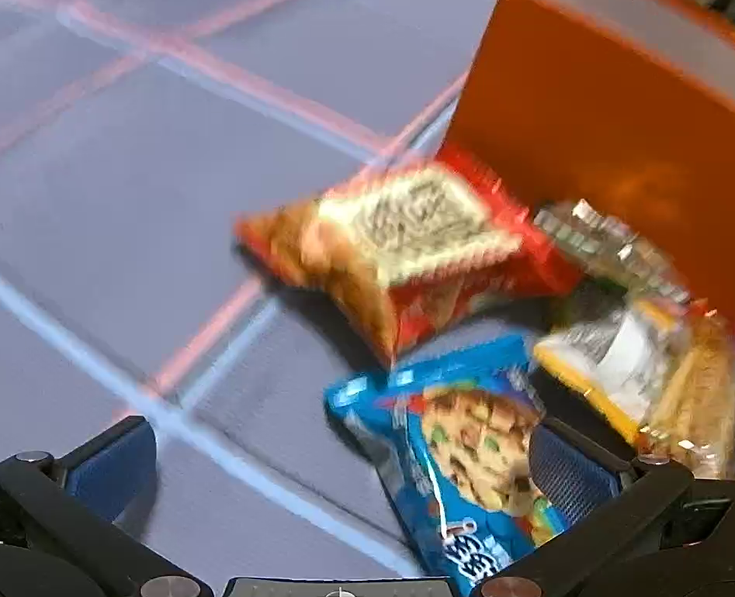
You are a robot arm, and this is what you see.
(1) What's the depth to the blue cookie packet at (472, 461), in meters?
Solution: The blue cookie packet at (472, 461) sits about 0.160 meters away.
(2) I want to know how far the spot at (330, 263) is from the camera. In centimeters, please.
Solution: Roughly 19.5 centimeters.
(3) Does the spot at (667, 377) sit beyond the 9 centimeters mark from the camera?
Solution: Yes
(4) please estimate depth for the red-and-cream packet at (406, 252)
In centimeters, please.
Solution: Roughly 19.6 centimeters.
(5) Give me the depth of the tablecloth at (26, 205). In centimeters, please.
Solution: It's about 20.7 centimeters away.
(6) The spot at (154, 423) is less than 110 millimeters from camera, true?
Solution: No
